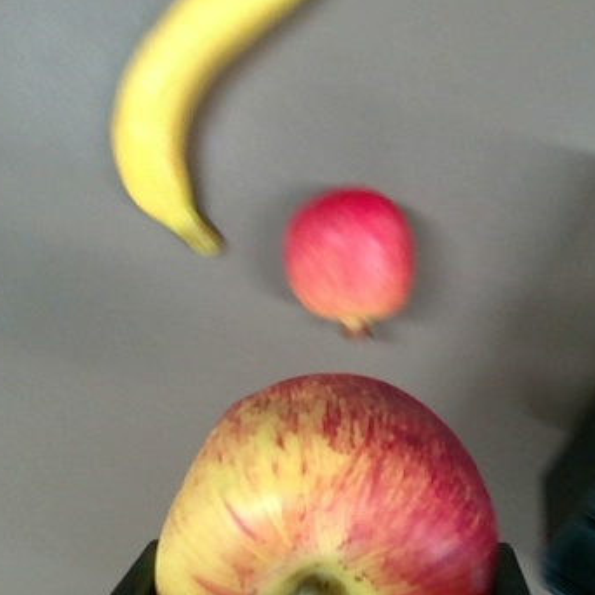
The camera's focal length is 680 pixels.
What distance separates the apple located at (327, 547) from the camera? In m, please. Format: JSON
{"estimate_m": 0.12}
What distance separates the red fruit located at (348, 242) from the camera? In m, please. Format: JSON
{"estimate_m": 0.36}
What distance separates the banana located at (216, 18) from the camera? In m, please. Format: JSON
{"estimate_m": 0.37}
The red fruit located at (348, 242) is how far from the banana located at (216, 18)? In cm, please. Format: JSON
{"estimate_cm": 15}
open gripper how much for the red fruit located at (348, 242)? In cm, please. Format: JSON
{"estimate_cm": 7}
